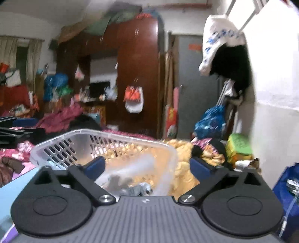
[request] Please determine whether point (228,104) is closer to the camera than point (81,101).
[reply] yes
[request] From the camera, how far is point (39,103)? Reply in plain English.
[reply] 2.73 metres or so.
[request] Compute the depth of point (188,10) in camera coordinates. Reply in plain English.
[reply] 2.18 metres.
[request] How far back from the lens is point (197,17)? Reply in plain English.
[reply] Roughly 2.18 metres.
